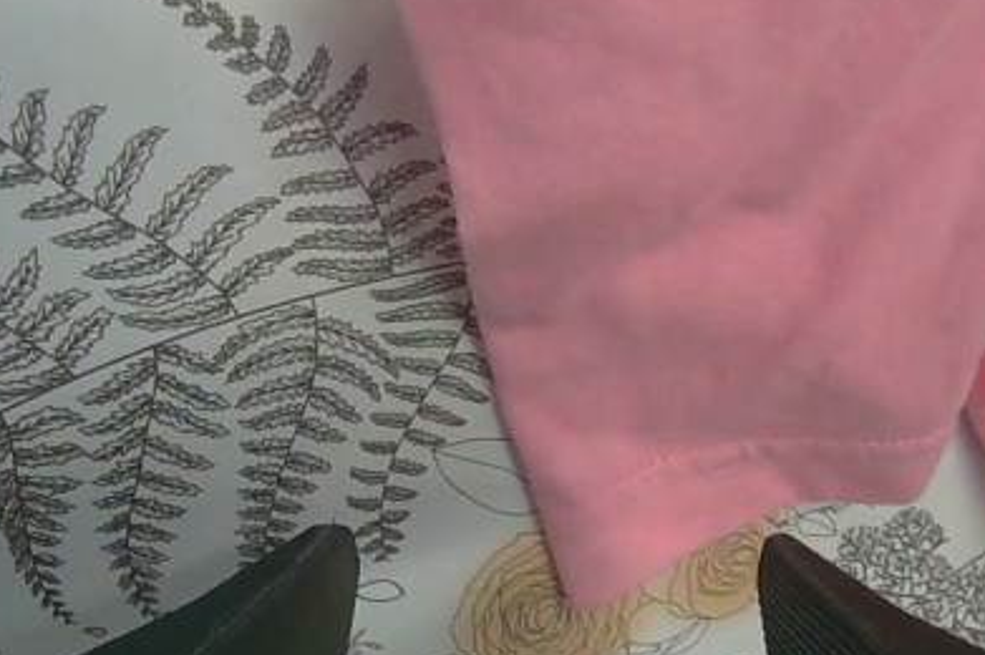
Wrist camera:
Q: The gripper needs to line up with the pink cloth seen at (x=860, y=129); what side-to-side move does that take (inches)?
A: That's 1.7in right.
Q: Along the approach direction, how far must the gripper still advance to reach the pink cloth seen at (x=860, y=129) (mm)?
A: It's 39mm.
